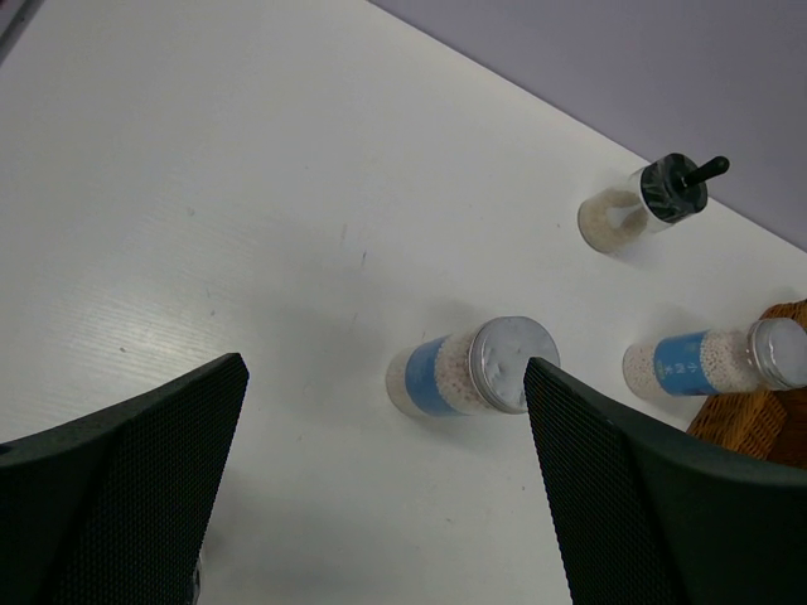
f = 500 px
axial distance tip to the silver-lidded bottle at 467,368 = 7.5 cm.
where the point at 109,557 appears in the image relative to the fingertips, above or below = Below.
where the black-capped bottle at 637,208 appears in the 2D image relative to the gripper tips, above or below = Above.
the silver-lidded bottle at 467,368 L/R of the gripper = Right.
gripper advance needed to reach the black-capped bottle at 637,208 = 28.5 cm.
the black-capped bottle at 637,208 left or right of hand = Right.
